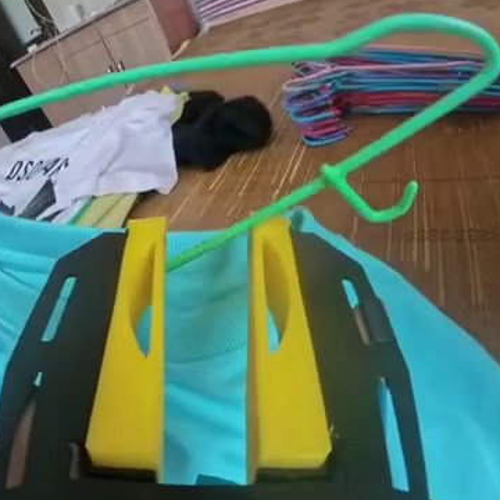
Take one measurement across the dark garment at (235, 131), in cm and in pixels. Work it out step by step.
Real span ≈ 19.0 cm
Edge pixels: (172, 131), (271, 131)
Apparent span = 271 - 172 = 99 px
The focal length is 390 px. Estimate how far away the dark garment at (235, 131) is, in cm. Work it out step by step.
Depth = focal length * real span / apparent span = 390 * 19.0 / 99 = 74.8 cm
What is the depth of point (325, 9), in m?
1.591
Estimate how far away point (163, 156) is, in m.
0.716
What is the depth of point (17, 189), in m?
0.844
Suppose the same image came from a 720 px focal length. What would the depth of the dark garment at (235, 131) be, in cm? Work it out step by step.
Depth = focal length * real span / apparent span = 720 * 19.0 / 99 = 138.2 cm
